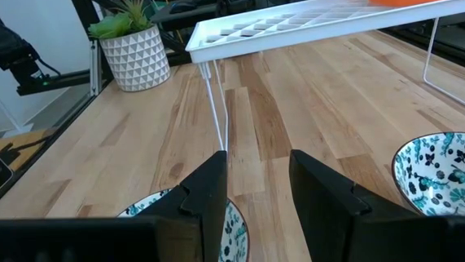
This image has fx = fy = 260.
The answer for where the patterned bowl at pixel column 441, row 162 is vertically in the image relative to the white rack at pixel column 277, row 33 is down.
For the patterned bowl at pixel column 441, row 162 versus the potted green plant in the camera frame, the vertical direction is down.
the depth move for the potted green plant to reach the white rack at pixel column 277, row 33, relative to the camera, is closer
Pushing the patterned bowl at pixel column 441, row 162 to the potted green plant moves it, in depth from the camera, farther
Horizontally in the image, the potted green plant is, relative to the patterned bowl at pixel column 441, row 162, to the left.
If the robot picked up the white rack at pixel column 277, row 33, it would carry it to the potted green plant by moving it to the left in the frame.
